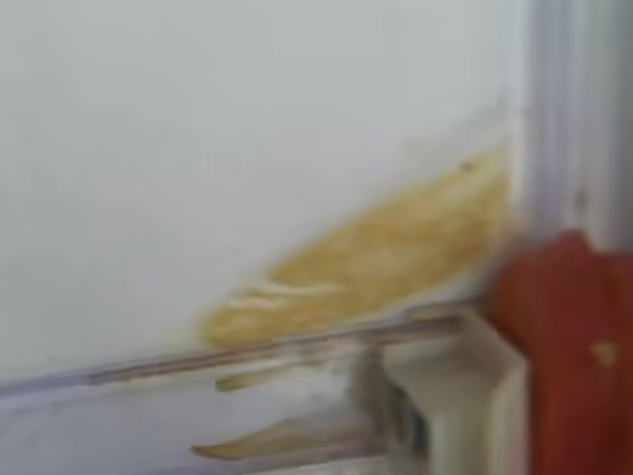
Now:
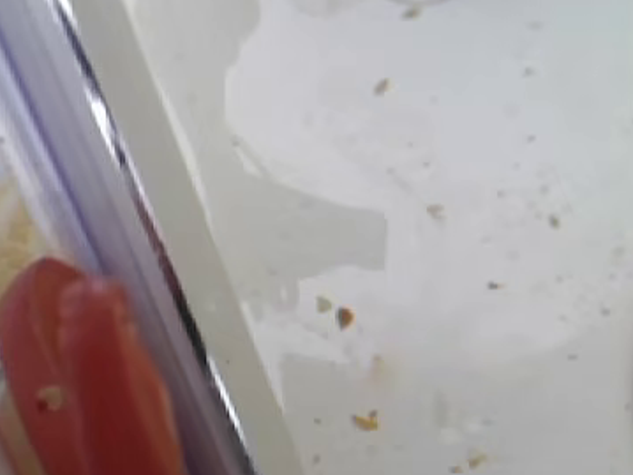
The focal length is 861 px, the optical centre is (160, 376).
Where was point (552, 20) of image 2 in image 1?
out of view
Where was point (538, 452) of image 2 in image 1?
out of view
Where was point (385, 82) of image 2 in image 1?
out of view
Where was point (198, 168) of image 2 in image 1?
out of view
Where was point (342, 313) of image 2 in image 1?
out of view
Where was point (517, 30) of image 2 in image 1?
out of view
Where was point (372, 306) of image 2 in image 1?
out of view
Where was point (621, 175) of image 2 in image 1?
out of view
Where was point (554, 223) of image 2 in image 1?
out of view
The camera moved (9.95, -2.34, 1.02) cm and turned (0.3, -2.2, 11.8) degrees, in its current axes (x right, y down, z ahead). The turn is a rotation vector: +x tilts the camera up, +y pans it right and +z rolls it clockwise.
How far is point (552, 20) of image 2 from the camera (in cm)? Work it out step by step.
Match in image 1: out of view, so can't triangulate
Depth by eye ≈ 16.1 cm
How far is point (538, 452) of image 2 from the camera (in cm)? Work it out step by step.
Match in image 1: out of view, so can't triangulate
Depth by eye ≈ 19.5 cm
